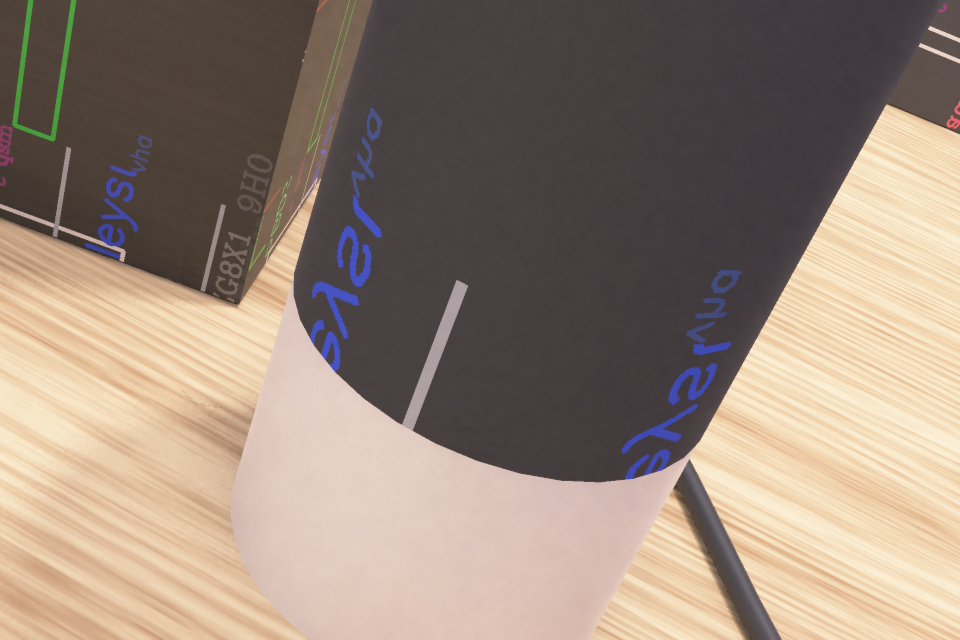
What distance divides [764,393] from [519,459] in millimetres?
127

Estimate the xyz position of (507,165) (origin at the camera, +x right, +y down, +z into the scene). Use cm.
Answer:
(0.3, -1.6, 12.4)

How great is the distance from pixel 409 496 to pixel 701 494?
8.1cm

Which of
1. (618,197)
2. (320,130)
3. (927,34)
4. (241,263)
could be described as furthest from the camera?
(927,34)

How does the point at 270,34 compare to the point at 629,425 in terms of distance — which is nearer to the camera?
the point at 629,425

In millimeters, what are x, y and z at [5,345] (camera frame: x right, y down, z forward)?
(-75, 4, 193)

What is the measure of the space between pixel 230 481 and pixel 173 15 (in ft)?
0.244

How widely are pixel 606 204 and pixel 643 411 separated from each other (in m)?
0.029

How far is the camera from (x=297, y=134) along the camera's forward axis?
0.216 metres

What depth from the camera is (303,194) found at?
0.251 metres

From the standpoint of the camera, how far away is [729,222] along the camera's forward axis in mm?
127

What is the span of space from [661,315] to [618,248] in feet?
0.035

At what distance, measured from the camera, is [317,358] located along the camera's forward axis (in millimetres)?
150

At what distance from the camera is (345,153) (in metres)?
0.143

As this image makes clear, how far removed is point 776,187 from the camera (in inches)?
4.99

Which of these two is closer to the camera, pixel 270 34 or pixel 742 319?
pixel 742 319

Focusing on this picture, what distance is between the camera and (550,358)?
0.134 meters

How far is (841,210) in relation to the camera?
0.354 meters

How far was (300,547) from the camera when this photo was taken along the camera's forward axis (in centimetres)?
16.0

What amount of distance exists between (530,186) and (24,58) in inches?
4.55

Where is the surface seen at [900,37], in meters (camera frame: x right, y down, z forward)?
(0.042, -0.028, 0.123)

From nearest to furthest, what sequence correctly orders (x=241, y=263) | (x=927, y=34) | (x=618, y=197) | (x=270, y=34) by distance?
(x=618, y=197) < (x=270, y=34) < (x=241, y=263) < (x=927, y=34)
